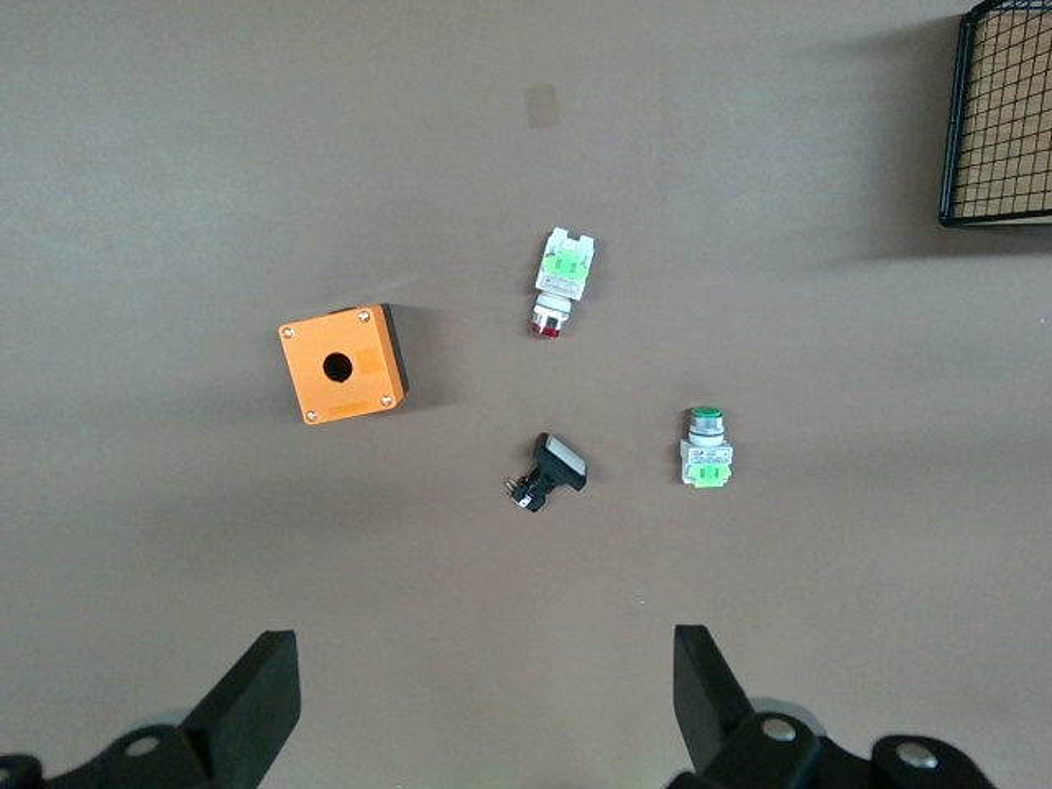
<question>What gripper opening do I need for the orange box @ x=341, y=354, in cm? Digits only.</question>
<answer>8.2</answer>
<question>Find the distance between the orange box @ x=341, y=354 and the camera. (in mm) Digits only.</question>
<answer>475</answer>
